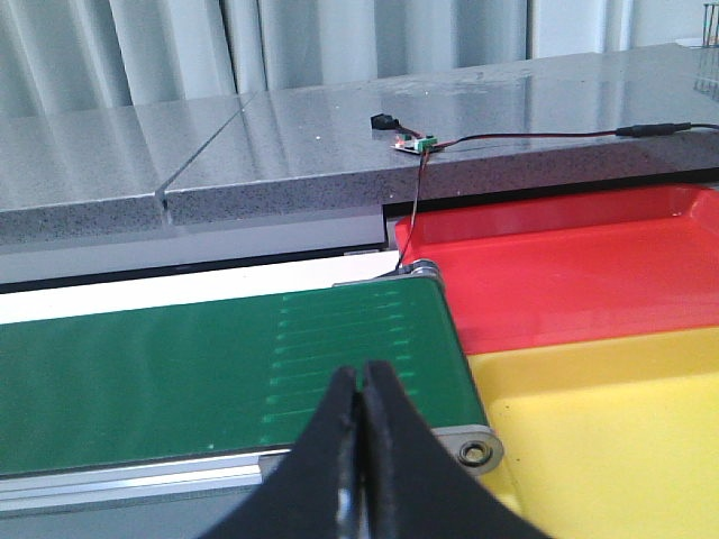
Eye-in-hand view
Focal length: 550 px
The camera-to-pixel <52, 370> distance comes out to 34.4 centimetres.
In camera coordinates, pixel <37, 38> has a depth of 111.8 centimetres.
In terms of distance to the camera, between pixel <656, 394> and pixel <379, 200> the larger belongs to pixel <379, 200>.
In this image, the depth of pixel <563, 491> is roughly 30.3 centimetres.
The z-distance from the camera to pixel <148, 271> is 61.9 centimetres.
